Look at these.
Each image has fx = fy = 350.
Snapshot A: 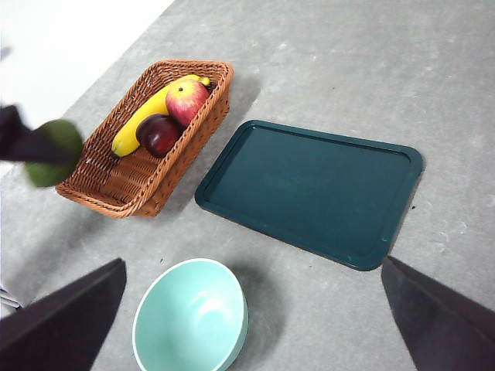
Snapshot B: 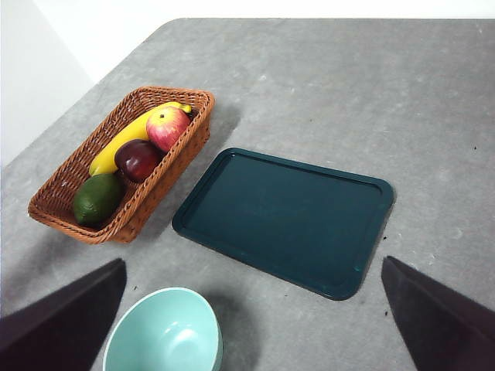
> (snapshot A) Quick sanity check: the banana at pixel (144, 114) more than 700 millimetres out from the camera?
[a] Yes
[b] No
[b] No
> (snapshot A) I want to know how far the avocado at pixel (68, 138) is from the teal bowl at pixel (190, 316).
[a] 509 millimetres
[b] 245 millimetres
[b] 245 millimetres
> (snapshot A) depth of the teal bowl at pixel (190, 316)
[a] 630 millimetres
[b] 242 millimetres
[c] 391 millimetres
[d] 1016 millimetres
[c] 391 millimetres
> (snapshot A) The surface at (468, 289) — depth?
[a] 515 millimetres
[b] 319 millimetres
[b] 319 millimetres
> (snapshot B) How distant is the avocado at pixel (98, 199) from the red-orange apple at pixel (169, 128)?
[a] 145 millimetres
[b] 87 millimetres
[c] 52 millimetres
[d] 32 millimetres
[a] 145 millimetres
